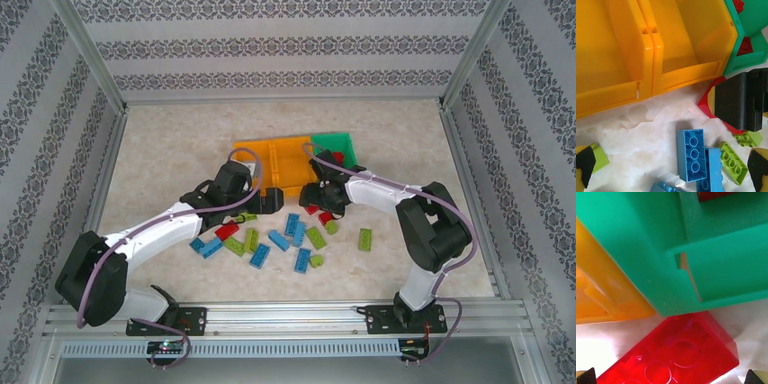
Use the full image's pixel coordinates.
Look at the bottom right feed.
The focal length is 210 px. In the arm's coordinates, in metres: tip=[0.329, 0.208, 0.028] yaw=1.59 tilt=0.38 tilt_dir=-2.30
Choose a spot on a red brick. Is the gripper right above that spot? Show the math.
Red brick: pixel (668, 371)
Going straight down, the gripper lands at: (669, 380)
Error right in the image ≈ -0.001 m
Error up in the image ≈ 0.005 m
Image right, in the arm's axes = (cos(yaw), sin(yaw)) = (cos(1.59), sin(1.59)) = (-0.019, 1.000)
Image up, in the arm's axes = (-sin(yaw), cos(yaw)) = (-1.000, -0.019)
Move = error right * image right + error up * image up = -0.001 * (-0.019, 1.000) + 0.005 * (-1.000, -0.019) = (-0.005, -0.001) m
Target = tip + move = (0.329, 0.208) + (-0.005, -0.001) = (0.324, 0.207) m
Length of the move = sqrt((-0.005)^2 + (-0.001)^2) = 0.005 m
Lined up (within 0.02 m)? 0.005 < 0.02, so yes
